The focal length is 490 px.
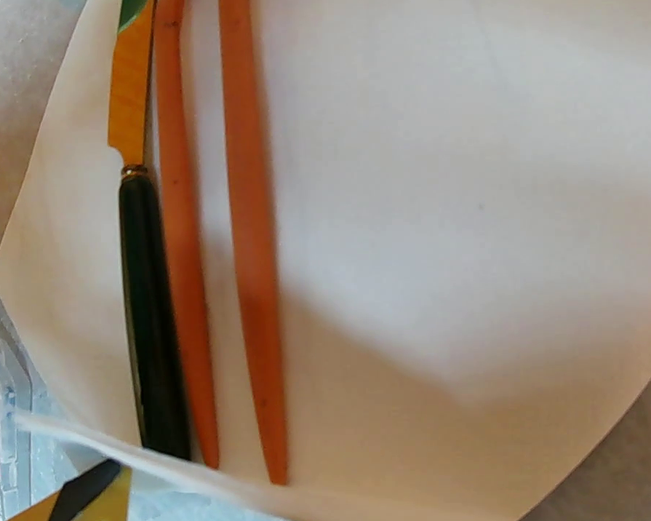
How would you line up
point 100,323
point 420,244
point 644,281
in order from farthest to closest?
point 100,323 > point 420,244 > point 644,281

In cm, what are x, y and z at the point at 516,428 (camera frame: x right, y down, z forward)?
(3.4, 2.9, 7.7)

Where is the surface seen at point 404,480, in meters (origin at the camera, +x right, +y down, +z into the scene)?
(0.016, 0.043, 0.089)

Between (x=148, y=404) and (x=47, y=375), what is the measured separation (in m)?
0.084

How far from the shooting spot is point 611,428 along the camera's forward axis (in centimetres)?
6.8

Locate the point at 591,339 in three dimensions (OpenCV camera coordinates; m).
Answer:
(0.044, 0.012, 0.070)

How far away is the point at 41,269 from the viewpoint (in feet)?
0.538

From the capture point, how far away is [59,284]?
6.13 inches

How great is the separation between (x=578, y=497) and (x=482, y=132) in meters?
0.067

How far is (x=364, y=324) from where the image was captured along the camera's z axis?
0.093 meters

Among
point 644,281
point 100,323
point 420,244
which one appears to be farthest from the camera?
point 100,323

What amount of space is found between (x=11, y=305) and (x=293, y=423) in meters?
0.159

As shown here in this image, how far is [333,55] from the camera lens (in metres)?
0.092

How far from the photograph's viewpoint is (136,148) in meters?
0.122

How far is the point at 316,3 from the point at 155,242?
70 mm

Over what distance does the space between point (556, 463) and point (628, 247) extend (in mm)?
38

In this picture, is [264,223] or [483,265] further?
[264,223]

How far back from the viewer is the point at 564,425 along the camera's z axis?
72mm

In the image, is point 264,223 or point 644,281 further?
point 264,223

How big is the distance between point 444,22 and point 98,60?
114mm

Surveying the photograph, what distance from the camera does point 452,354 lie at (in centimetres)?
8.3

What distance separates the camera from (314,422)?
99 millimetres

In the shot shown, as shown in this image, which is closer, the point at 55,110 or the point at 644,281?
the point at 644,281
